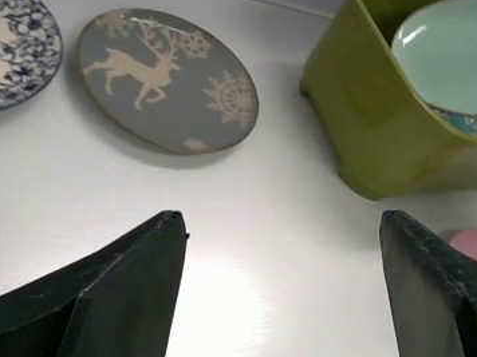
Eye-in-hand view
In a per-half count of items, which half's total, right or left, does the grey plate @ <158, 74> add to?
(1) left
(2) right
1
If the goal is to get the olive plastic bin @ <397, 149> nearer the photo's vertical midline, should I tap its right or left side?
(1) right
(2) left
1
